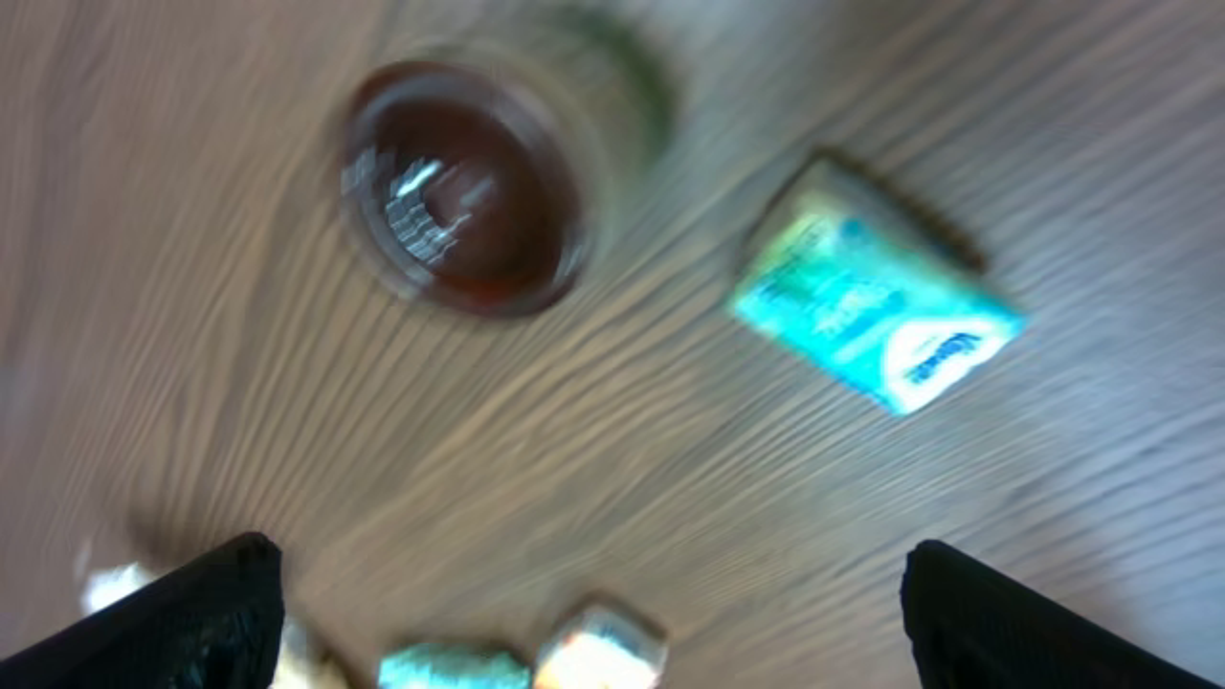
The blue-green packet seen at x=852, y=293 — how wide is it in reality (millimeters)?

roughly 49 millimetres

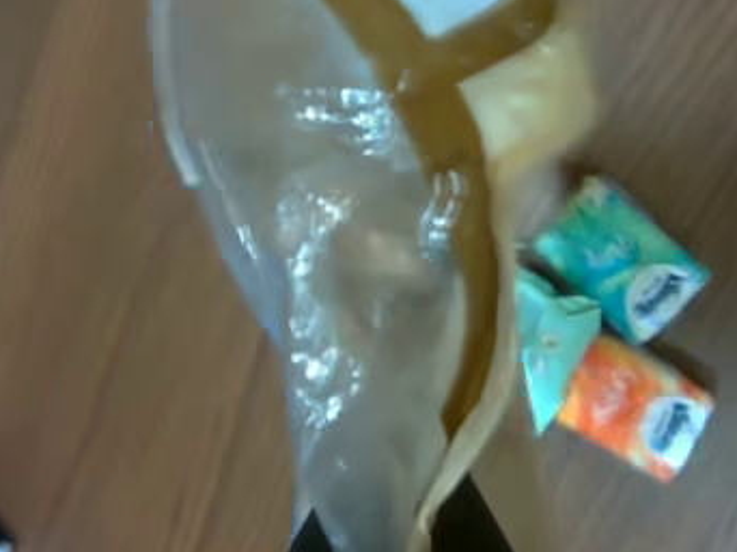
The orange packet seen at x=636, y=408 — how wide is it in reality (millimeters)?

roughly 65 millimetres

